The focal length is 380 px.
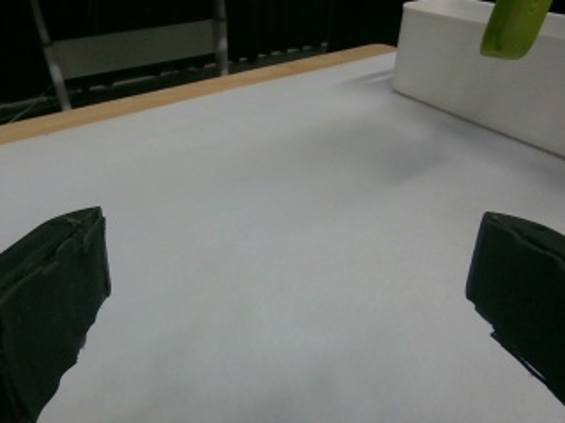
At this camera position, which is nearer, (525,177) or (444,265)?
(444,265)

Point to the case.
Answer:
(516,27)

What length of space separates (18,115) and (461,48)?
196.5cm

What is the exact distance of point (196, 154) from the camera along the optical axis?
343 millimetres

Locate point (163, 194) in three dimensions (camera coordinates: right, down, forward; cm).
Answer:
(-9.3, -1.3, 29.3)

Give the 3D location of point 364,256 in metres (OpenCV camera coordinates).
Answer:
(0.052, 0.029, 0.253)

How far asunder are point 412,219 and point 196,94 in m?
0.344

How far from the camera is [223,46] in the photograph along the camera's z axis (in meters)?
1.796

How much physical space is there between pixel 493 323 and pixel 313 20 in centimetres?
280.8

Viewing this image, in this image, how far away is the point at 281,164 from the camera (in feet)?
1.103

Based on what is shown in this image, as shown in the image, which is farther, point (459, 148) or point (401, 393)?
point (459, 148)

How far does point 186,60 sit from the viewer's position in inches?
85.10

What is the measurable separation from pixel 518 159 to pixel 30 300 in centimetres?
40.0

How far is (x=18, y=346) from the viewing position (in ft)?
0.190

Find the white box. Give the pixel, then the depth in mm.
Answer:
[516,97], 373 mm

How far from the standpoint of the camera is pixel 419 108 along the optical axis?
1.460 ft

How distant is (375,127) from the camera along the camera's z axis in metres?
0.403

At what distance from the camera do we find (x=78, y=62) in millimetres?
1518

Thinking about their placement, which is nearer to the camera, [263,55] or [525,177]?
[525,177]
